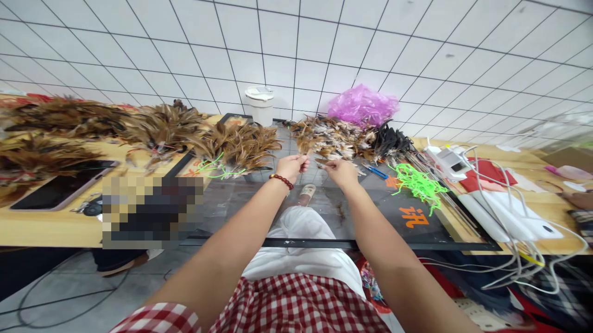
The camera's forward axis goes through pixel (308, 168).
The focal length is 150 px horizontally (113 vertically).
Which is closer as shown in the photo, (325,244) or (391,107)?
(325,244)

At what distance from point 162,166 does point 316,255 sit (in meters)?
0.546

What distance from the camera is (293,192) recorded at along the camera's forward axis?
3.815ft

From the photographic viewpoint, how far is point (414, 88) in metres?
0.508

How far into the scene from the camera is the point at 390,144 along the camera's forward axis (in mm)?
527

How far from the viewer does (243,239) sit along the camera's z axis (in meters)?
0.227

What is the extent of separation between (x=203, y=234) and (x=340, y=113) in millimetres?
569

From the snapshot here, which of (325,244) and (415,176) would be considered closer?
(325,244)

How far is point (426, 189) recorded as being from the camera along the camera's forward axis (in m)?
0.417

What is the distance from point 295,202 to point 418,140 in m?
0.896

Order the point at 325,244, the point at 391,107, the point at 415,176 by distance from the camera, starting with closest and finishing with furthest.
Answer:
the point at 325,244, the point at 415,176, the point at 391,107

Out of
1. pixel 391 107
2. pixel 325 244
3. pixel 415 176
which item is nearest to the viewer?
pixel 325 244

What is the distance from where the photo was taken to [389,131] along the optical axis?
560 millimetres

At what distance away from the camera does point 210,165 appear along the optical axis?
0.397m

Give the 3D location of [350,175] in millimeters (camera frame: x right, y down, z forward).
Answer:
(102, 23, 358)

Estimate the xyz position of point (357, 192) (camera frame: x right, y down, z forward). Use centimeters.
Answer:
(11.0, 7.1, 32.6)

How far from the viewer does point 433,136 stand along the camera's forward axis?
715 millimetres

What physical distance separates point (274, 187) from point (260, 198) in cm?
4.1

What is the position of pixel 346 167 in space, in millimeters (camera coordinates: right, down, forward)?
(95, -3, 369)

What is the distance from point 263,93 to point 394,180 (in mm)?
548

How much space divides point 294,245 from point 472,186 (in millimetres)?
626

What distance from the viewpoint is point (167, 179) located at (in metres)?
0.371

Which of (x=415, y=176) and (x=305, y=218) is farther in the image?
(x=305, y=218)
